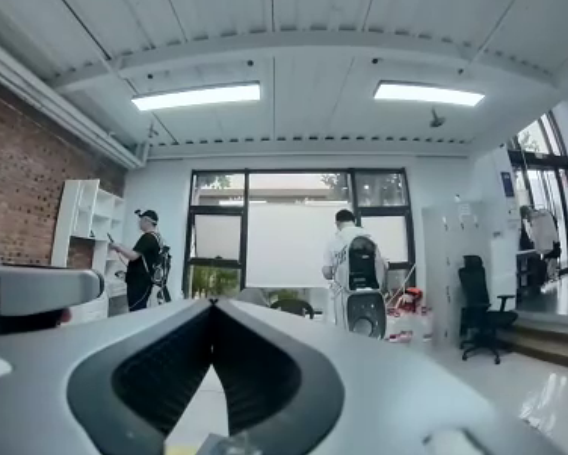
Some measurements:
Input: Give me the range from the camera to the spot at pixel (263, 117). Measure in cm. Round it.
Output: 263 cm
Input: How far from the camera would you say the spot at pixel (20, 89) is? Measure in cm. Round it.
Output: 88 cm
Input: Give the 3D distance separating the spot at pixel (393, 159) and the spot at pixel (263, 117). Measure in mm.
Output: 2226 mm
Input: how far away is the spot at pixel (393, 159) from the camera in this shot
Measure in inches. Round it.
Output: 141 in
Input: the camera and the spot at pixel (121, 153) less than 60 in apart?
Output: no
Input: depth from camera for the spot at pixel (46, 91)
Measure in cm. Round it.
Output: 106 cm
